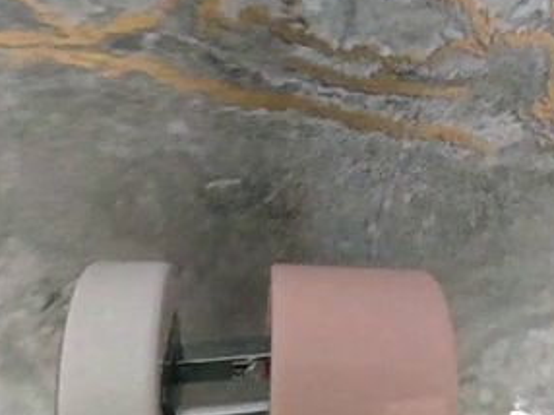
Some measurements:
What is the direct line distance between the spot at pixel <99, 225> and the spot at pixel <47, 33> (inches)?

0.9

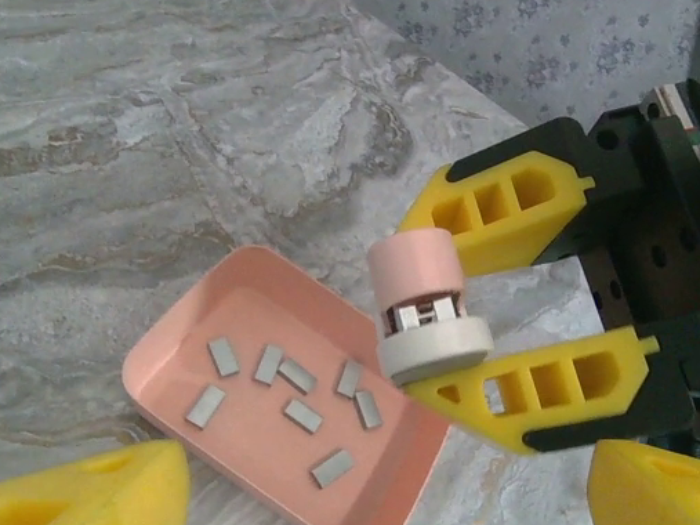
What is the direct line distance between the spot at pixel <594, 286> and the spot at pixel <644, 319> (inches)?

1.0

